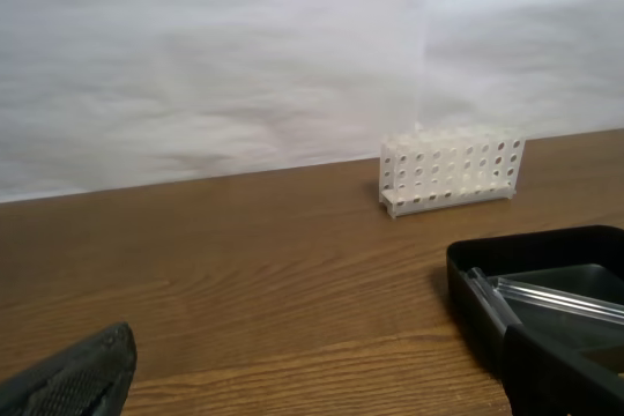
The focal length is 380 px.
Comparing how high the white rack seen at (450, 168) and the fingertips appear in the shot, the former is higher.
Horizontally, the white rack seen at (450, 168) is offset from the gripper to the right.
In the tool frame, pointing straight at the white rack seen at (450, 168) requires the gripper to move down.
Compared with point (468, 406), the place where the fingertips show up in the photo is higher.
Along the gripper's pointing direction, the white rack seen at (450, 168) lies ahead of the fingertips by 385 mm.
